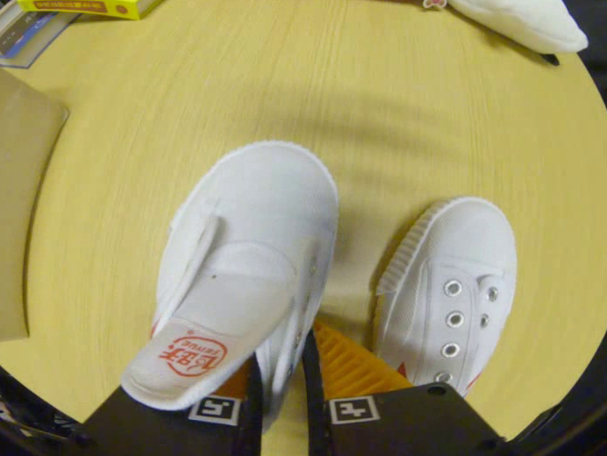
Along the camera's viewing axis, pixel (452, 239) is 0.137 metres out.
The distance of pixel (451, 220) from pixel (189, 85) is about 0.215 metres.
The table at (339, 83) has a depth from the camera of 0.184 metres.
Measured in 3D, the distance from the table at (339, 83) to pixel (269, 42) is 0.078 metres.
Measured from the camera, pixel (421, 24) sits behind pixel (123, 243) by 0.029 metres.
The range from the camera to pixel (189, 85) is 0.182 metres.
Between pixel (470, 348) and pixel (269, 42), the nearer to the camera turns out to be pixel (470, 348).
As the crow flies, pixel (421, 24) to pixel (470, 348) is 0.319 metres.
